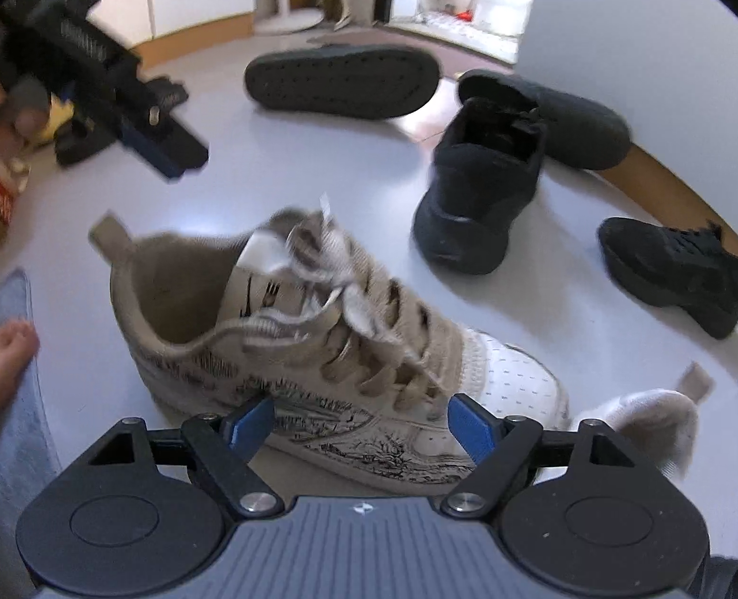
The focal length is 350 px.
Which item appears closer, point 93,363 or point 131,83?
point 131,83

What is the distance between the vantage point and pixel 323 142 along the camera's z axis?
1.396 ft

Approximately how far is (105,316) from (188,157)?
199 mm

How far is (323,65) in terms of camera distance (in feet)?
1.360

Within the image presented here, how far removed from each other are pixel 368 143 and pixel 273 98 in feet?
0.585

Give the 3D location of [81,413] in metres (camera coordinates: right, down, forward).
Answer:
(-0.222, 0.084, 0.194)

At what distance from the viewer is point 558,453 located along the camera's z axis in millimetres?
74

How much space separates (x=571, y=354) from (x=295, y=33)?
3.886ft

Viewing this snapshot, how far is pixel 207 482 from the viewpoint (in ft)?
0.202

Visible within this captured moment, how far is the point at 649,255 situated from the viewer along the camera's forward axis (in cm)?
29.2

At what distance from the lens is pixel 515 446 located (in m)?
0.072

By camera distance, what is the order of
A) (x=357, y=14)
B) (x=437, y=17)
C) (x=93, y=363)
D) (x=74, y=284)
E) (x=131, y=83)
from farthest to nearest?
1. (x=437, y=17)
2. (x=357, y=14)
3. (x=74, y=284)
4. (x=93, y=363)
5. (x=131, y=83)

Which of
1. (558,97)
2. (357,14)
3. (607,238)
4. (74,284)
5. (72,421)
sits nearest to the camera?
(72,421)

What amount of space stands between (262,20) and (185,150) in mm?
1263

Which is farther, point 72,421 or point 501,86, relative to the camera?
point 501,86

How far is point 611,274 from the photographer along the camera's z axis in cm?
33.5

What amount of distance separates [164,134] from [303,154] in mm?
297

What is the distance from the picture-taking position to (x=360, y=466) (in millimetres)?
158

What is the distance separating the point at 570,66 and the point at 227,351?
1.963 ft

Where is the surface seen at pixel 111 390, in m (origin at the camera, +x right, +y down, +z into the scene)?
(-0.196, 0.067, 0.209)

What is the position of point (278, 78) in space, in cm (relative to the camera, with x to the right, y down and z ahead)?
(-13.1, -32.9, 43.5)

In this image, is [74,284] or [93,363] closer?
[93,363]

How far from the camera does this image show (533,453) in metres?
0.072
